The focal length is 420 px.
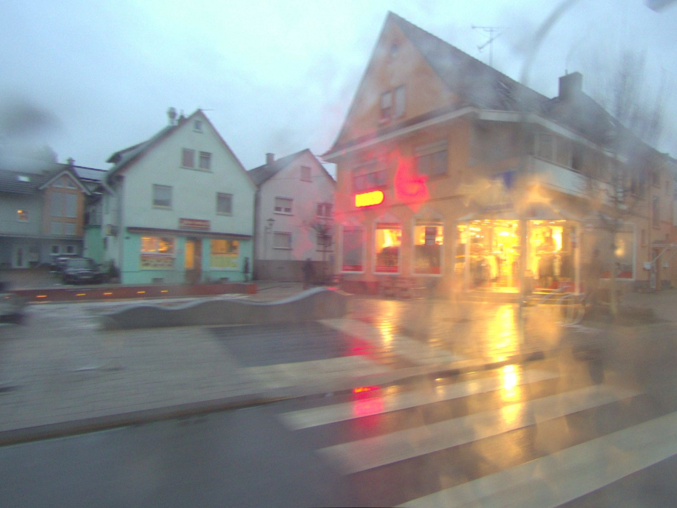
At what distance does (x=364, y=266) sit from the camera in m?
21.3

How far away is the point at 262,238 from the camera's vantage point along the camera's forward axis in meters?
30.8

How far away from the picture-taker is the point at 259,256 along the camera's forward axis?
3061 cm

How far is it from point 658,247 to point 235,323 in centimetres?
2475

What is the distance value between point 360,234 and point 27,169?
3561cm

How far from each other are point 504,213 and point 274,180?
82.7 feet

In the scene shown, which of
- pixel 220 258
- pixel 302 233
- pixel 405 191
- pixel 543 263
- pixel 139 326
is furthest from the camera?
pixel 302 233

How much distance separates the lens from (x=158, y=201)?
26.7 m

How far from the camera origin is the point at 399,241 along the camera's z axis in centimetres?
1929

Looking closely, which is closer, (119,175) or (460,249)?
(460,249)

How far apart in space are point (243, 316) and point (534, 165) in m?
11.3

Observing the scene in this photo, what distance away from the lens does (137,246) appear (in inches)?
1013

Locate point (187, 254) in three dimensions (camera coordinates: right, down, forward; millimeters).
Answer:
(-10202, 46, 28923)

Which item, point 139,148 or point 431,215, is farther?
point 139,148

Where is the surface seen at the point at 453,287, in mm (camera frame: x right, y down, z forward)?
(4385, 1224, 15573)

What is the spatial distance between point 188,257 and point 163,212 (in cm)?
365

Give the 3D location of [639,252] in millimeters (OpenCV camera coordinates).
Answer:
(15828, -67, 21055)

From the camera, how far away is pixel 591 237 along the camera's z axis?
652 inches

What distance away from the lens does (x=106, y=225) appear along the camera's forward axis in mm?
26327

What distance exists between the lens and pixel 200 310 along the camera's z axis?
916 centimetres

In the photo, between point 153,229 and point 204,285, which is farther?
point 153,229

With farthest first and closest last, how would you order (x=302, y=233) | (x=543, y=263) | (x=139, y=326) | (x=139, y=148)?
(x=302, y=233) > (x=139, y=148) > (x=543, y=263) > (x=139, y=326)

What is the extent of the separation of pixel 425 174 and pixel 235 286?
33.5 feet
